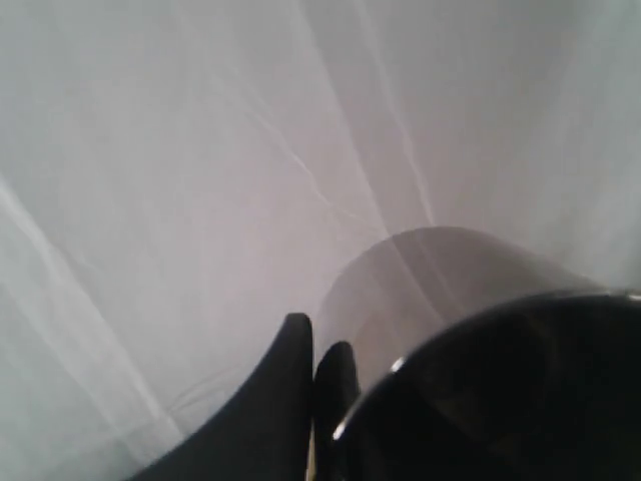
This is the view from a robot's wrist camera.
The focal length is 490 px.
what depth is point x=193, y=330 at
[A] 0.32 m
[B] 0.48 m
B
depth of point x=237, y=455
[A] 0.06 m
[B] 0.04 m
A
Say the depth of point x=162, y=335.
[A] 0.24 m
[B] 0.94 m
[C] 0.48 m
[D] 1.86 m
C
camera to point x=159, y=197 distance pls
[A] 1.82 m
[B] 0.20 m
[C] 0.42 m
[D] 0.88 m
C
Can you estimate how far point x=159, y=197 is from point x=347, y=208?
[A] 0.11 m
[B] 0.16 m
B
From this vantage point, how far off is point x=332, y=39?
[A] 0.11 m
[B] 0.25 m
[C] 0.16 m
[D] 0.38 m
D
